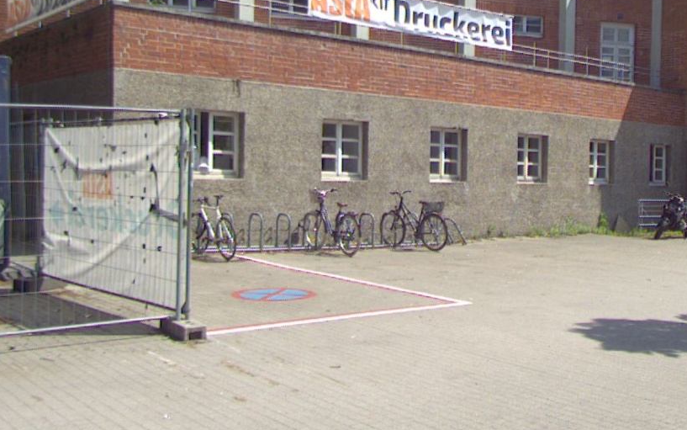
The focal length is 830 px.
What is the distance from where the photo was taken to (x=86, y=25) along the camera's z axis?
14.7 m

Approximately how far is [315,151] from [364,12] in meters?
3.24

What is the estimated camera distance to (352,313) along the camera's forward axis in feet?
29.3

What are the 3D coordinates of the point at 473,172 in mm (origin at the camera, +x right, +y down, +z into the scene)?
(3022, -950, 19133)

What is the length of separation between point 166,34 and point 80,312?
6915mm

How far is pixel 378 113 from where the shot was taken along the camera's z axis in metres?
17.3

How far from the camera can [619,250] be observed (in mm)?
17017

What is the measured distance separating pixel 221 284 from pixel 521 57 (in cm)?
1636

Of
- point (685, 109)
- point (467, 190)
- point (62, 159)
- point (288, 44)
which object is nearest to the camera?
point (62, 159)

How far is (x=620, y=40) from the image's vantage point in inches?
1003

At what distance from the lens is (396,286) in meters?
11.0

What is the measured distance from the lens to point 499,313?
9.14 meters

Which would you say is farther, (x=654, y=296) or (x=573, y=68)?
(x=573, y=68)

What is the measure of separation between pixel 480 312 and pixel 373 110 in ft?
28.5

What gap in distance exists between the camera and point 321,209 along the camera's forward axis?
1572cm

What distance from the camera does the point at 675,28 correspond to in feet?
82.4

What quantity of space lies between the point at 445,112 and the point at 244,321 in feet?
36.6

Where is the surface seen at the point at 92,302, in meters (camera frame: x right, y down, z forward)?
(-2.72, 0.91, 9.29)

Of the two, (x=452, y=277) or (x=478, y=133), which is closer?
(x=452, y=277)

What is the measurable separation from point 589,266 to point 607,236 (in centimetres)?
682

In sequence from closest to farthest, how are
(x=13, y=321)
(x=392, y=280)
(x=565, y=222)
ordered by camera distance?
(x=13, y=321)
(x=392, y=280)
(x=565, y=222)

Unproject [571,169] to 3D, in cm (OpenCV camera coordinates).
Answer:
(593, -113, 2134)

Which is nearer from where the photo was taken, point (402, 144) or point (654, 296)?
point (654, 296)
